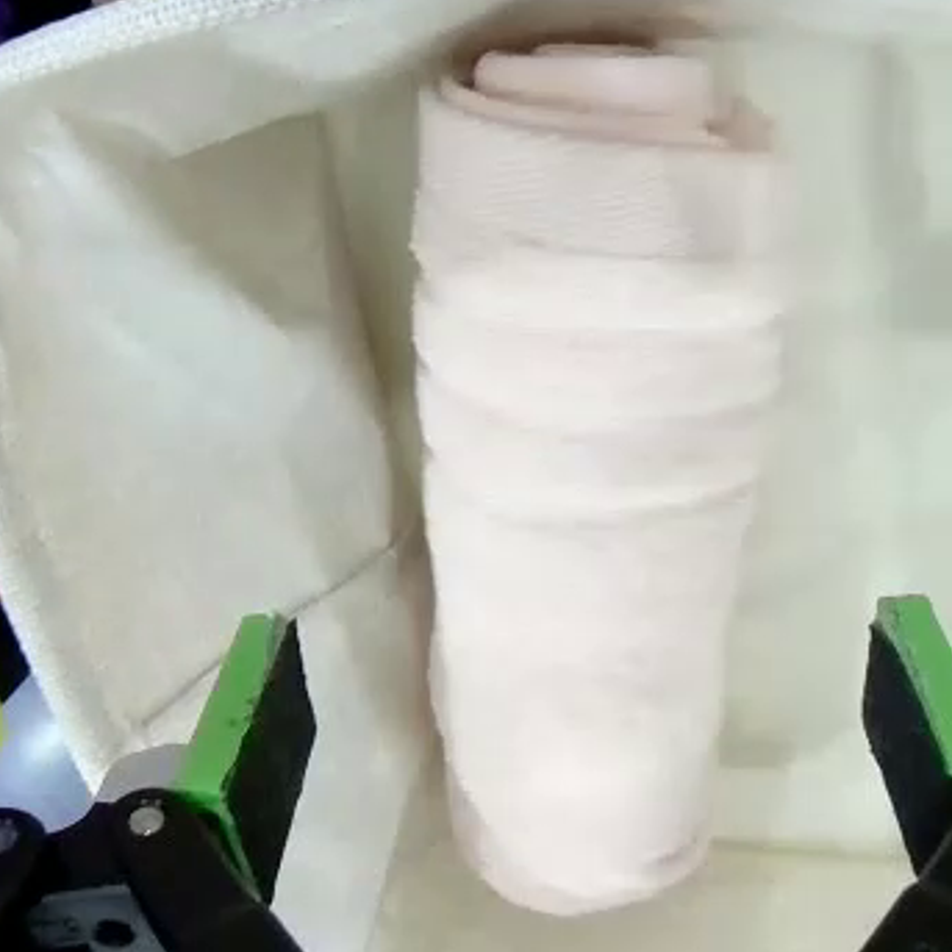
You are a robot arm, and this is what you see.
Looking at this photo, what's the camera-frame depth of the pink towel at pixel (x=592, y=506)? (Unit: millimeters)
~193 millimeters.
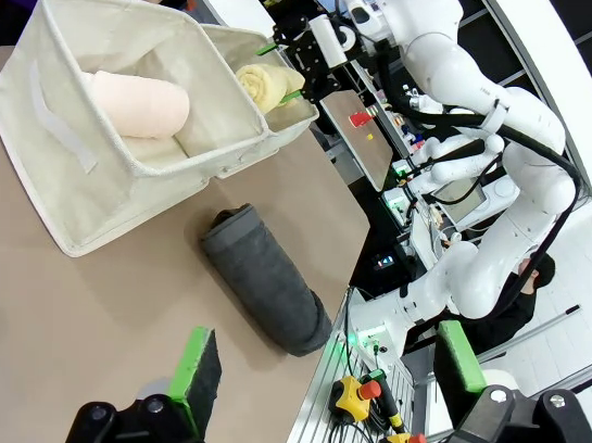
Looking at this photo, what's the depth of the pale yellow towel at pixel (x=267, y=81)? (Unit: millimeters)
~584 millimeters.
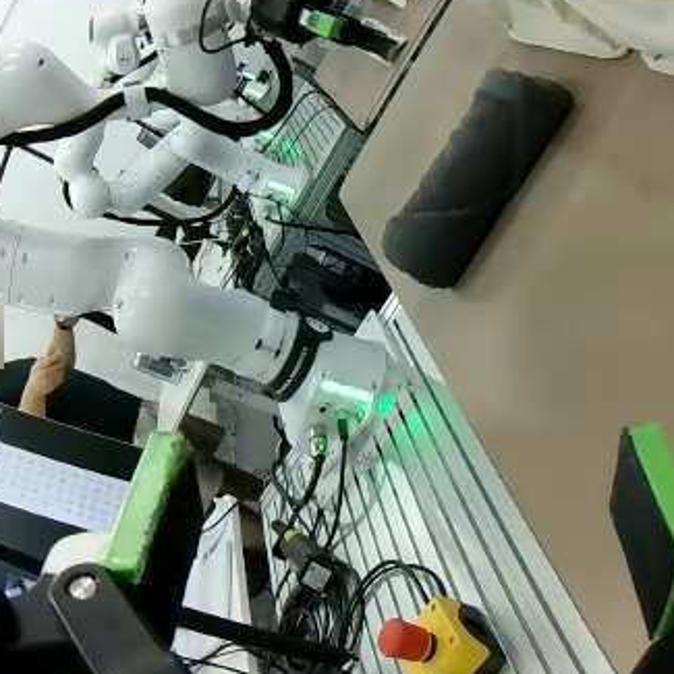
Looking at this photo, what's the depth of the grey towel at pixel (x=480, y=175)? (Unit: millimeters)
~662 millimeters.
